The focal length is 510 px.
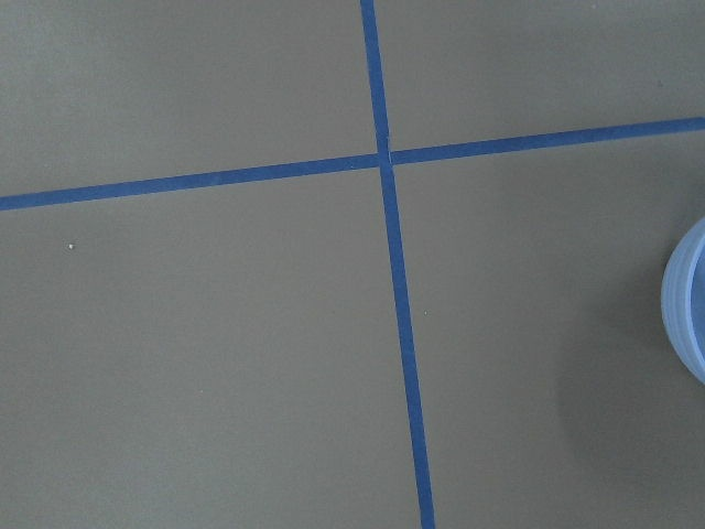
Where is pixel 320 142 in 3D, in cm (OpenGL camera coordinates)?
(-2.4, 9.0, -37.0)

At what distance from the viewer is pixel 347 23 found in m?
0.371

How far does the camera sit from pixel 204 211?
370mm

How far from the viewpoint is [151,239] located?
0.370 meters

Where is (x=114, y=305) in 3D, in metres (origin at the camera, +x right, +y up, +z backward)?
(-0.172, -0.028, -0.370)

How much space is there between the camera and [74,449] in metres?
0.369

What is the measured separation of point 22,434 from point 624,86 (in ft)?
1.651

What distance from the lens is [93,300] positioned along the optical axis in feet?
1.213

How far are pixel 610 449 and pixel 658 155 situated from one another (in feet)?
0.701

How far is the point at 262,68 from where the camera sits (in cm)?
37.1

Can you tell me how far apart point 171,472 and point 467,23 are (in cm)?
38.8

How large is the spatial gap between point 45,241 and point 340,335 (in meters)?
0.225

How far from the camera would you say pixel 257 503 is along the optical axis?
36.7 cm

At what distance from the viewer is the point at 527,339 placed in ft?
1.205

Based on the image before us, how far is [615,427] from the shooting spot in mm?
366

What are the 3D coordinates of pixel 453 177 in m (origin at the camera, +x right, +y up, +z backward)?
(0.073, 0.064, -0.369)

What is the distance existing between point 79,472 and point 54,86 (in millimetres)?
281

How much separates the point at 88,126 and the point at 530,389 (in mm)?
372
